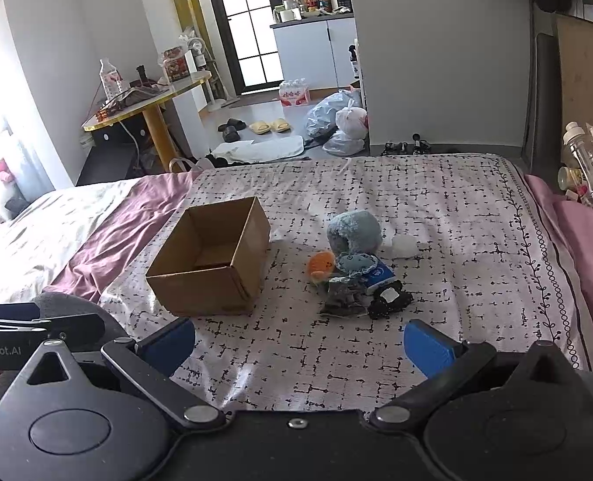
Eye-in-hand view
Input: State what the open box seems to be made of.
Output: Cardboard
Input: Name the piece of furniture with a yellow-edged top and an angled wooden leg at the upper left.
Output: A table
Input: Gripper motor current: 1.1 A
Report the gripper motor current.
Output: 1.1 A
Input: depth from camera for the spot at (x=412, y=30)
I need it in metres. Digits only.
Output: 1.24
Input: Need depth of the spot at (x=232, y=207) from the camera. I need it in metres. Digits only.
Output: 0.58
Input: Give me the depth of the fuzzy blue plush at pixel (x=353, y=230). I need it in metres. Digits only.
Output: 0.49
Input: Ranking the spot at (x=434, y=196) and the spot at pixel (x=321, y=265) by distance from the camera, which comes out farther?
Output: spot at (x=434, y=196)
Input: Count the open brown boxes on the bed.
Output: One
